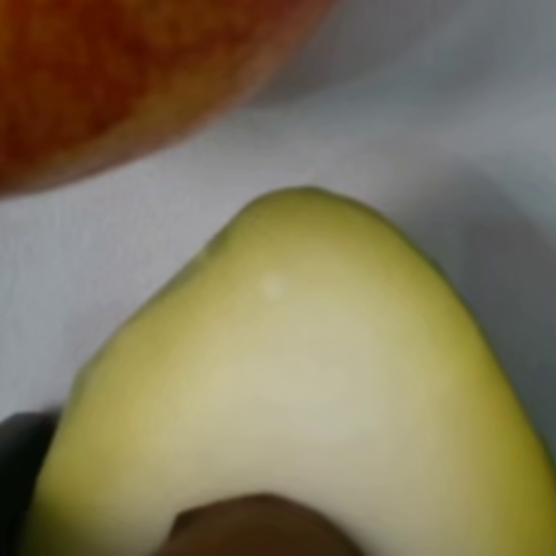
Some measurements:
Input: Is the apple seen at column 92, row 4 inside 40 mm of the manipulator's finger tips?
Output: no
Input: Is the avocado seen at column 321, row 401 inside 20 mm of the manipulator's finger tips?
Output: no
